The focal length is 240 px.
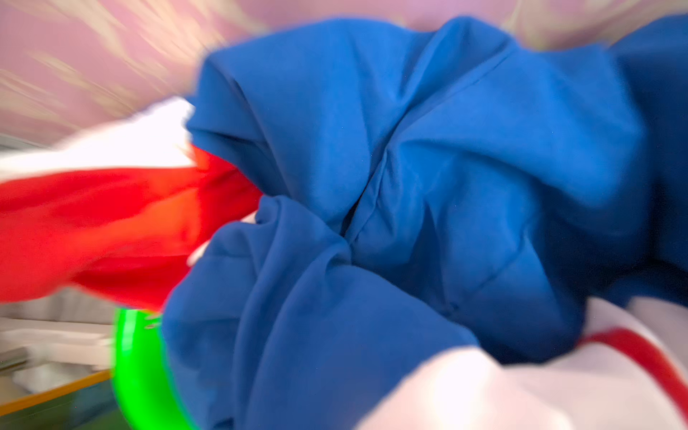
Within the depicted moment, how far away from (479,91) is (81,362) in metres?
0.433

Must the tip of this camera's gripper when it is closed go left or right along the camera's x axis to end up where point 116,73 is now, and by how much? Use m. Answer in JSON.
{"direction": "left", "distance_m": 0.186}

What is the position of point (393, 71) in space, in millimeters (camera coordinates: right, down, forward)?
(21, -55, 101)

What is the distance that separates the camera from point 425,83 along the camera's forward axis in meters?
0.104

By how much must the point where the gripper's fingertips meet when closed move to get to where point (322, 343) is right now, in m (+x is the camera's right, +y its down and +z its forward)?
(-0.007, -0.015, -0.025)

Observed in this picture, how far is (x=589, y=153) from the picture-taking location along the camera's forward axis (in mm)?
90

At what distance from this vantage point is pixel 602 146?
3.55 inches

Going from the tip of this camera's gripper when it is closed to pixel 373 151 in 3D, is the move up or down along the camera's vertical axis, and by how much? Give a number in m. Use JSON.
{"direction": "up", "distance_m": 0.075}

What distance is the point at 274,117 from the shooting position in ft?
0.332

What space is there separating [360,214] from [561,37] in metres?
0.134

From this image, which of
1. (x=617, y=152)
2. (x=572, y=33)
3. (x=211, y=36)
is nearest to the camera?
(x=617, y=152)

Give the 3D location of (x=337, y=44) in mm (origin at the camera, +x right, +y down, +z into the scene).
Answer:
(-3, -63, 98)

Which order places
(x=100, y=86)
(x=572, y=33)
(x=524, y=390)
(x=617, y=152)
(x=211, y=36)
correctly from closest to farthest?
(x=524, y=390)
(x=617, y=152)
(x=572, y=33)
(x=211, y=36)
(x=100, y=86)

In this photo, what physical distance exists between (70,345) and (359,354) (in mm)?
399

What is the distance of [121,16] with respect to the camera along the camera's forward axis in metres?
0.141

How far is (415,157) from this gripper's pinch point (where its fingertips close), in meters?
0.077

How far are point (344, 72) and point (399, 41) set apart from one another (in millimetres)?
28

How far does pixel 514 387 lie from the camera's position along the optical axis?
0.059 m

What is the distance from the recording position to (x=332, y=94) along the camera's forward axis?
98mm

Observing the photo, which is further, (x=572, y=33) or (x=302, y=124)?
(x=572, y=33)

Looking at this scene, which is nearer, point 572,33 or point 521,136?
point 521,136

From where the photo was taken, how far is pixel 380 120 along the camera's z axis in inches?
4.00

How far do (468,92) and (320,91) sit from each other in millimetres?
59

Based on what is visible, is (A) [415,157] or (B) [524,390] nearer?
(B) [524,390]

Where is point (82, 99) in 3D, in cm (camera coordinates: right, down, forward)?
(-26.5, -10.5, 24.3)

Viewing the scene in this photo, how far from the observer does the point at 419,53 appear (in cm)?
10.2

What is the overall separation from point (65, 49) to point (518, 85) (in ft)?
0.945
